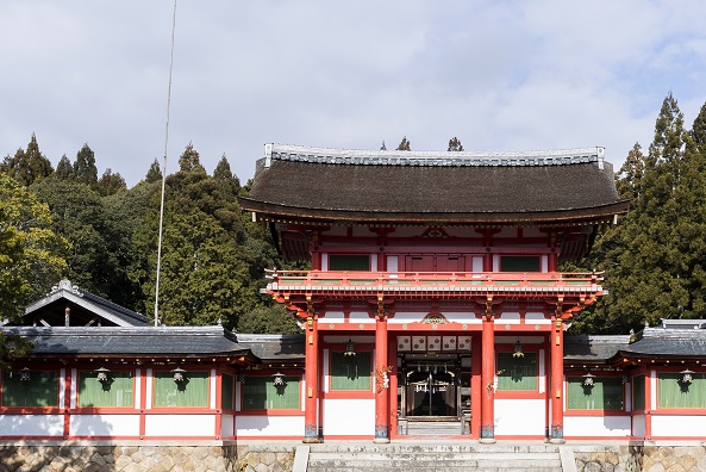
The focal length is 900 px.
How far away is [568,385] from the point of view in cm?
2658

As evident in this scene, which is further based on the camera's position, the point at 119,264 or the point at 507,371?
the point at 119,264

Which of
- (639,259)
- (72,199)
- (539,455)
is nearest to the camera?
(539,455)

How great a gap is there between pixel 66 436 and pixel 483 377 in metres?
12.0

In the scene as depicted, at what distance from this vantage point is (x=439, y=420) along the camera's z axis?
33.2 meters

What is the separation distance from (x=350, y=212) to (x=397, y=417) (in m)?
7.07

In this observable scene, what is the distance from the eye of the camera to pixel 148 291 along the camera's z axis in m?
51.0

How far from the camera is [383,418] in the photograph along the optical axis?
86.3ft

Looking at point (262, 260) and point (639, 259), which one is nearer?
point (639, 259)

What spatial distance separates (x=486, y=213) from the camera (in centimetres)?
2623

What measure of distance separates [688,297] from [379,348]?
907 inches

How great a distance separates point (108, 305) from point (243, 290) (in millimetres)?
20161

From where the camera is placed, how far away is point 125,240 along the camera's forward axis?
194 ft

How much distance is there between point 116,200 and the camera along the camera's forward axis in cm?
6377

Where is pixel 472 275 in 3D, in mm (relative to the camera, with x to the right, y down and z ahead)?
(3490, 1173, 26015)

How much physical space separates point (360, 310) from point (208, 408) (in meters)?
5.17

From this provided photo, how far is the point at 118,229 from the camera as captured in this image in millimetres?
59253

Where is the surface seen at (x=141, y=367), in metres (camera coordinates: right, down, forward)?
(-5.93, 3.76, 26.16)

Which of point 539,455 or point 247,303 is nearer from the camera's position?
point 539,455

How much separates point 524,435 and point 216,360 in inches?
368

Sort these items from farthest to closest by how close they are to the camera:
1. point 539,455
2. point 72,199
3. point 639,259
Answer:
point 72,199, point 639,259, point 539,455

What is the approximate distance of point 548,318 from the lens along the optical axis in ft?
86.9

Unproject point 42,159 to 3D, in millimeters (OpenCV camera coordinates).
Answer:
(-23767, -5773, 73623)
